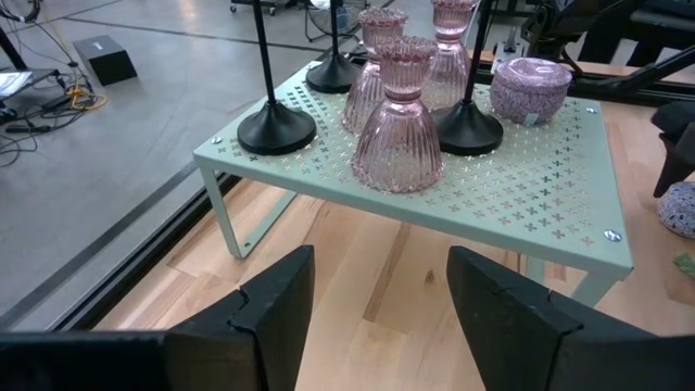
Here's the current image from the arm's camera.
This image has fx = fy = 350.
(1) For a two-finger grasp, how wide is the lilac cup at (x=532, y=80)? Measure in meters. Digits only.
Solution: 0.061
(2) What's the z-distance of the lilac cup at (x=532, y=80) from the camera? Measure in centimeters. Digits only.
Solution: 29.1
